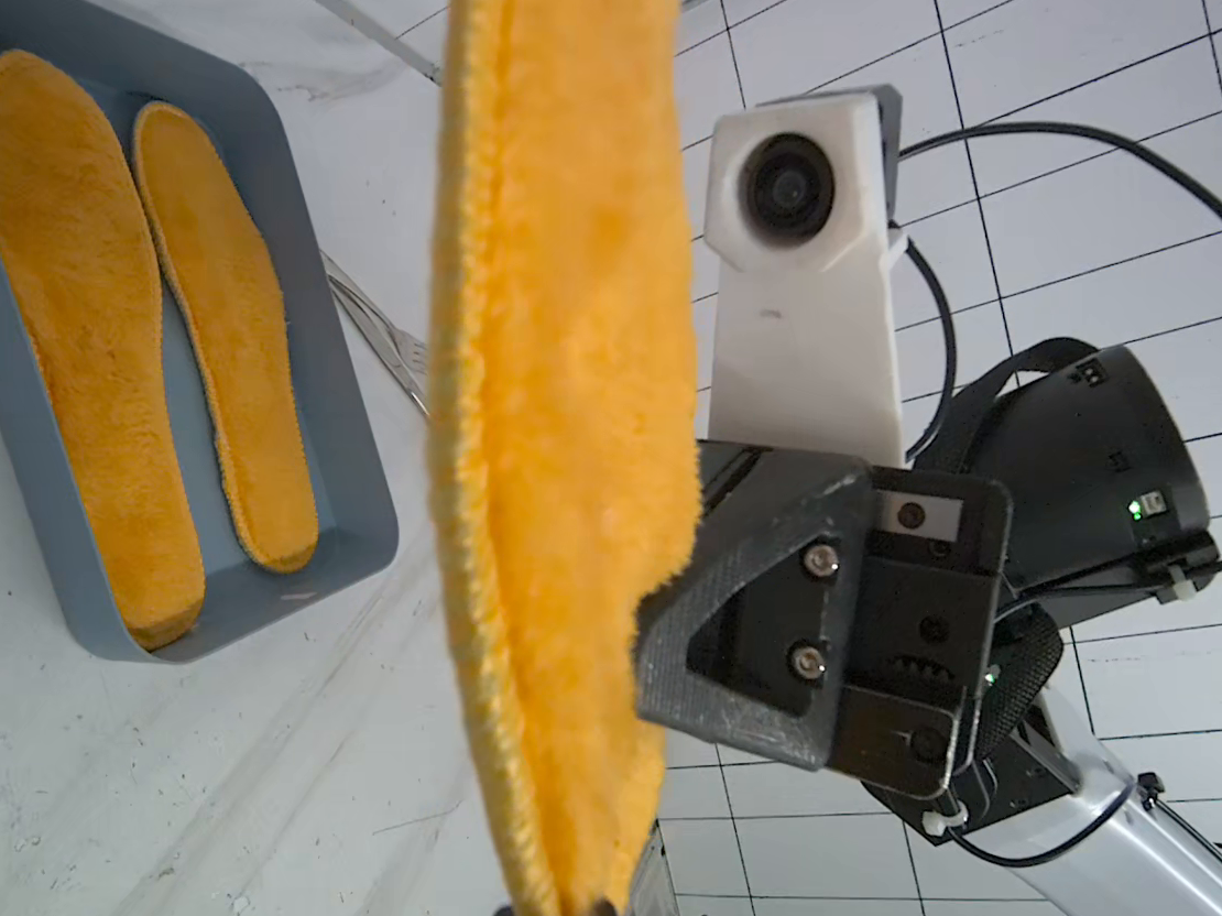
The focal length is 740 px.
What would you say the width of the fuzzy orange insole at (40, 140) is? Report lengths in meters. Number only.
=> 0.057
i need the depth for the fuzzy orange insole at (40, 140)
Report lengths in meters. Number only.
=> 0.310
